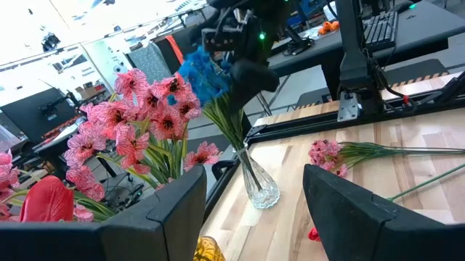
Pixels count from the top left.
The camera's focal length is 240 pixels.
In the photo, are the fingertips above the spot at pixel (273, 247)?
yep

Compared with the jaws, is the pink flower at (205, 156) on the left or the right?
left

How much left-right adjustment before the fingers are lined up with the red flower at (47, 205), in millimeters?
136 mm to the left

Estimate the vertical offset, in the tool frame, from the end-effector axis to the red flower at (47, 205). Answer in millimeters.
44 mm down

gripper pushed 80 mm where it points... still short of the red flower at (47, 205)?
nope

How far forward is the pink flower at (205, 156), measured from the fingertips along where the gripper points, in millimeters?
94 mm

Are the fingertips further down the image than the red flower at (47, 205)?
nope

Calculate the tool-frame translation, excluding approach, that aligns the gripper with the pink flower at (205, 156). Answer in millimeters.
36 mm to the left and 37 mm down

